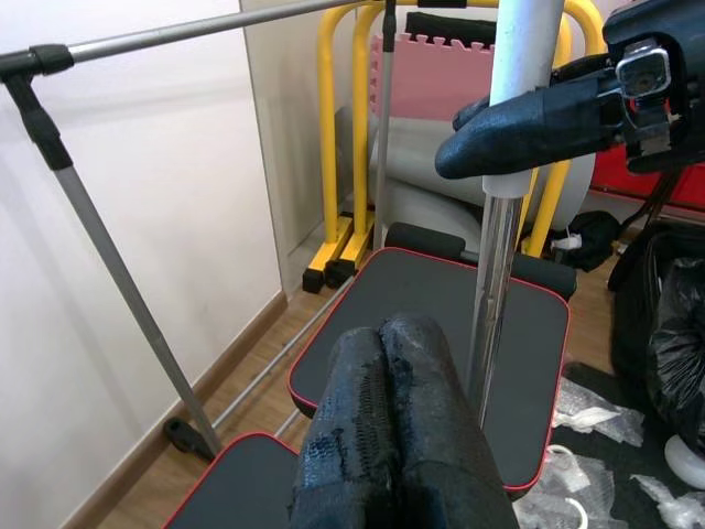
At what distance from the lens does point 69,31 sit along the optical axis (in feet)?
1.718

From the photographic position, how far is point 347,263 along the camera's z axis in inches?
49.39

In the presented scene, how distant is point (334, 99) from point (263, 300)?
537mm

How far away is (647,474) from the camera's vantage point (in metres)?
0.862

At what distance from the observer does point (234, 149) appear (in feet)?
2.889

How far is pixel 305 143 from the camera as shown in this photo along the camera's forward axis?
4.139 ft

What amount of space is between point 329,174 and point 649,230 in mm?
784

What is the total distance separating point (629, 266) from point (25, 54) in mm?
1236

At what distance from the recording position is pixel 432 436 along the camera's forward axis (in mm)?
65

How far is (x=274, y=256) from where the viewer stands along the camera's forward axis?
3.754 feet

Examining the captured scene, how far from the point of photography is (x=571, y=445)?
0.898 metres

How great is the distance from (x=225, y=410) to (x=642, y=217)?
123.0 centimetres

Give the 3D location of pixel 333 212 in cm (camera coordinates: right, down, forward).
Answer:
(-7.4, -14.8, 125.5)

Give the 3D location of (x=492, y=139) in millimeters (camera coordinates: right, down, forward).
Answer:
(55, -52, 183)

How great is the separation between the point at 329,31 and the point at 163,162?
1.681 ft

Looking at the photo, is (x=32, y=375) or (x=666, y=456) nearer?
(x=32, y=375)

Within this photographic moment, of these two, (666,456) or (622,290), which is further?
(622,290)

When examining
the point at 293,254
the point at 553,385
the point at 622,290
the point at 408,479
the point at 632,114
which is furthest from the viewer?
the point at 293,254

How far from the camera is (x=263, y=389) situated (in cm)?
101.0

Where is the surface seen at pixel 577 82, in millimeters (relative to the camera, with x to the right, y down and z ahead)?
(85, -72, 174)

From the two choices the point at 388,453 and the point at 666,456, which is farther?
the point at 666,456

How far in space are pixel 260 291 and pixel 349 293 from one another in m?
0.542

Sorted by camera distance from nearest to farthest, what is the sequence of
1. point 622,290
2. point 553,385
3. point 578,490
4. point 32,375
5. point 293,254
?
point 553,385 < point 32,375 < point 578,490 < point 622,290 < point 293,254
